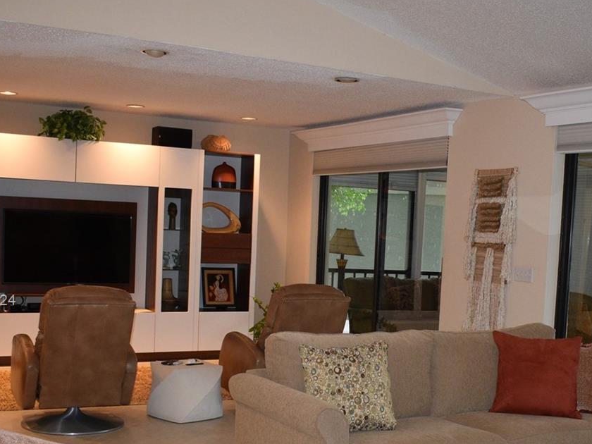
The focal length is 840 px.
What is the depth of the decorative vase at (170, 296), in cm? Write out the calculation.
Endpoints: (169, 277), (170, 311)
Real span ≈ 34.9 cm
Span in pixels = √((170 - 169)² + (311 - 277)²) = 34 px
Distance = focal length × real span / span in pixels = 840 × 34.9 / 34 = 862.2 cm
